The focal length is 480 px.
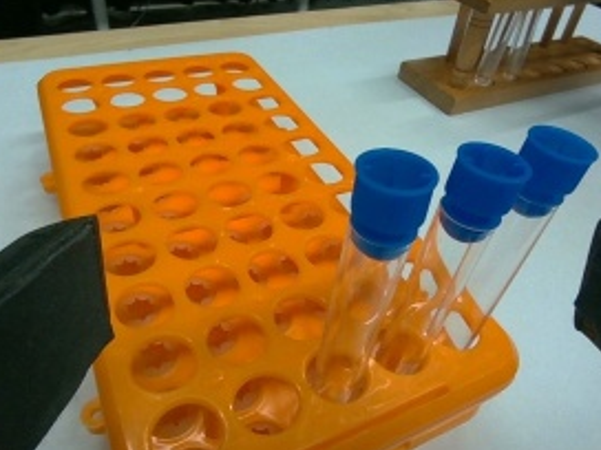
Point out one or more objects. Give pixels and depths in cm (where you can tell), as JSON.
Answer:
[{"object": "wooden rack", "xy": [535, 56]}, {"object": "orange rack", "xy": [191, 239], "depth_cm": 18.0}]

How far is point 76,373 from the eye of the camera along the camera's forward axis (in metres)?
0.075

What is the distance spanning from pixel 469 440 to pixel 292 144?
0.147 meters

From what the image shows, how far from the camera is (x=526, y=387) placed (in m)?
0.202

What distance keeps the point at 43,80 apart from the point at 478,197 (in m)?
0.238

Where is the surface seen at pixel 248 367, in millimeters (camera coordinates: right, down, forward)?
(-15, 42, 140)

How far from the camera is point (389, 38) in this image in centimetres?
47.6

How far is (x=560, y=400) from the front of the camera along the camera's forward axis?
19.9 centimetres

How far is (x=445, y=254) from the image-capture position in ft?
0.394

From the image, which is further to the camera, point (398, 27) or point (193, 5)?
point (193, 5)

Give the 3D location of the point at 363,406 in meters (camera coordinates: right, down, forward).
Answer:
(0.018, 0.051, 0.135)

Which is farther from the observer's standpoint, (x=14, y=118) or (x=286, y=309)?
(x=14, y=118)

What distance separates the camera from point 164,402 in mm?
129

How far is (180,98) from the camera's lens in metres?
0.275

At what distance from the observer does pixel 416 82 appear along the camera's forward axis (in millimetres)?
391

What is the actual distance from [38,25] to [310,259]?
5.419 ft

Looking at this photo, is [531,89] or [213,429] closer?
[213,429]

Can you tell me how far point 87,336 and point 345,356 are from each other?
7.0 centimetres
